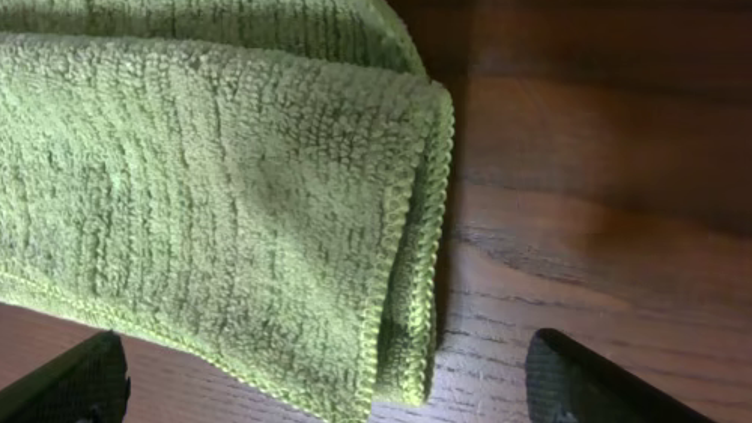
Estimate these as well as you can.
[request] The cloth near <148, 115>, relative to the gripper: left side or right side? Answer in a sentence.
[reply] With respect to the fingers, the cloth near <148, 115> is located on the left.
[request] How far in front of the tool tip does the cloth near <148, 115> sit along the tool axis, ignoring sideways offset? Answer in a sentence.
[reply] Depth-wise, along the approach, the cloth near <148, 115> lies in front of the fingers by 1.9 inches.
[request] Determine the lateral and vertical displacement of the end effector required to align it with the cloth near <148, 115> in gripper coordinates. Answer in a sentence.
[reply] Move the gripper 1.7 inches to the left and 1.5 inches up.
